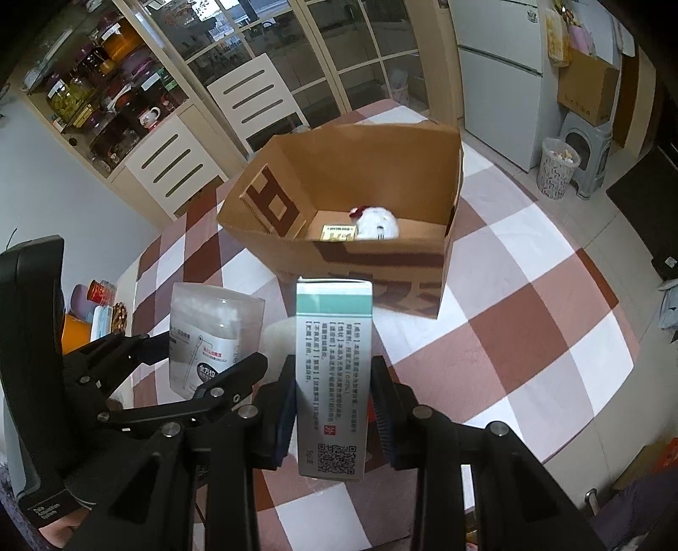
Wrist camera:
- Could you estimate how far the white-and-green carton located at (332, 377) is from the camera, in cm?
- Approx. 10 centimeters
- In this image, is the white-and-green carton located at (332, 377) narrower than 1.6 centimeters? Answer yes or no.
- No
